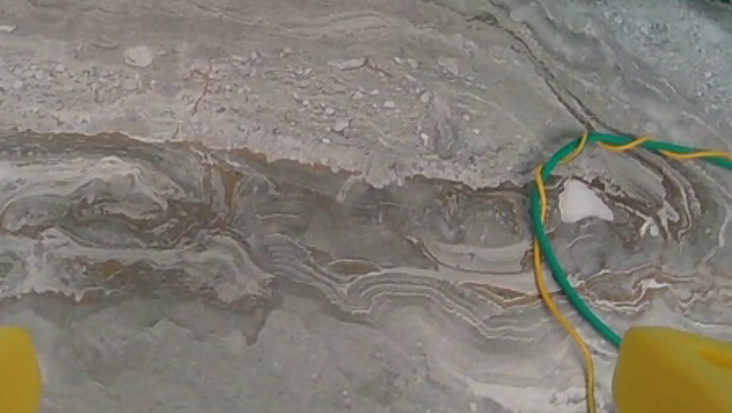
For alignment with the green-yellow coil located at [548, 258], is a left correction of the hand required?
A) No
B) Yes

A

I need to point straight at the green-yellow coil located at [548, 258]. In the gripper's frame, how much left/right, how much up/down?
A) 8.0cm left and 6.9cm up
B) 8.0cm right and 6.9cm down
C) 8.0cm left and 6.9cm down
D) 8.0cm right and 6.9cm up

B

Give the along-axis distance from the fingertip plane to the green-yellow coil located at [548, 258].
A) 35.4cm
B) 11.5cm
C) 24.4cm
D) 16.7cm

B

